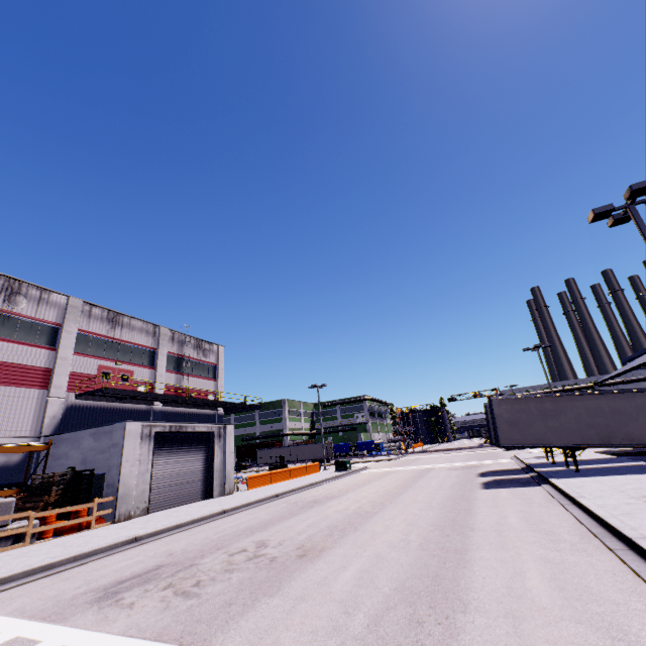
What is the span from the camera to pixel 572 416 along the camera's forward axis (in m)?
17.2

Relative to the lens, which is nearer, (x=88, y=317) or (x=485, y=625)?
(x=485, y=625)

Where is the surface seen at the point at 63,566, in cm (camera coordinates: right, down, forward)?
(-818, 767, 1016)

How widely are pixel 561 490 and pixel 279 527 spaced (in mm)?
11377

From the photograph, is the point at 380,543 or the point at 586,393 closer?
the point at 380,543

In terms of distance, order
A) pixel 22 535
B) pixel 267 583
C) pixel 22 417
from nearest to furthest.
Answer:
pixel 267 583 < pixel 22 535 < pixel 22 417

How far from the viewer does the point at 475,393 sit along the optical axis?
55.0 metres

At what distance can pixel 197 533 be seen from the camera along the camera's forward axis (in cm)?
1320

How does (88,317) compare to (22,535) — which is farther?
(88,317)

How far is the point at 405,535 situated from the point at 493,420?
11559mm

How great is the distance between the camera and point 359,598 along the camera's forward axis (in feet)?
20.2

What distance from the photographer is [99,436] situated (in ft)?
60.7

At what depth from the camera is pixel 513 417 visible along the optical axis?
18.3 m

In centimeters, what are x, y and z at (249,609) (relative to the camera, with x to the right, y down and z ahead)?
(-140, 549, 619)

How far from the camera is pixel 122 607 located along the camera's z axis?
6.89 metres

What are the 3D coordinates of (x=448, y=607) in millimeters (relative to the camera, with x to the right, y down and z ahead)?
(2141, 4842, 5504)

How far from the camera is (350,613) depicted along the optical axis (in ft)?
18.5

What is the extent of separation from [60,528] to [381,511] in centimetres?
1409

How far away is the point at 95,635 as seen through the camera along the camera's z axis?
5820 millimetres

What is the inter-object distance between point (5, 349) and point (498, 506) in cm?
2819

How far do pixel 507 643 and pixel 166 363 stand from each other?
31.4 m

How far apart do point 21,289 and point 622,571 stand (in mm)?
31047

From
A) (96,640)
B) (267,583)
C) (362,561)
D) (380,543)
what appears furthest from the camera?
(380,543)
